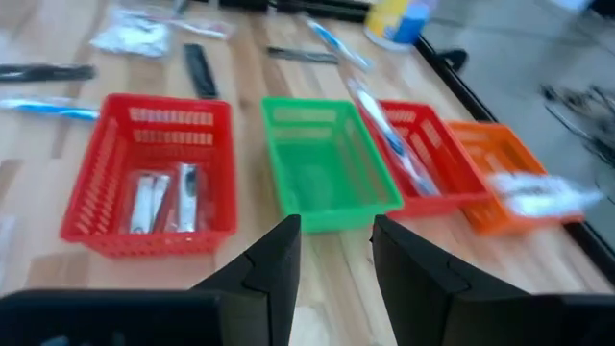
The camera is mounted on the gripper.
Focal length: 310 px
How far is the toothbrush at (390, 135) from where the fingertips are? No need to be exact.
282 mm
